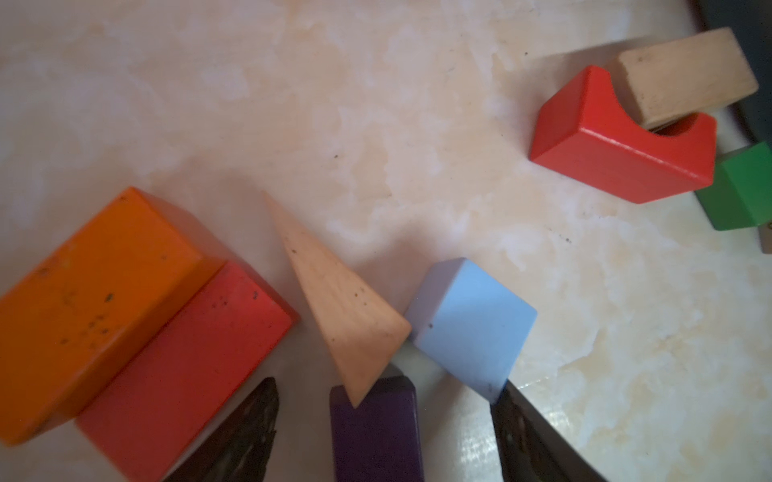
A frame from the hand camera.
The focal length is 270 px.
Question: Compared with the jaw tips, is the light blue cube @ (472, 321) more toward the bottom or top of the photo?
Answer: Top

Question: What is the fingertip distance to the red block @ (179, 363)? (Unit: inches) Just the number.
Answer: 2.5

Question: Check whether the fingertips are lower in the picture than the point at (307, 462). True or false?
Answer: False

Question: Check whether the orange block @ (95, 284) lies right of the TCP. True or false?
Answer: False

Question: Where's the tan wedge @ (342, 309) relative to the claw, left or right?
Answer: left

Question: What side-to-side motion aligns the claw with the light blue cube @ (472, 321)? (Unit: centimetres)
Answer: 2.7 right

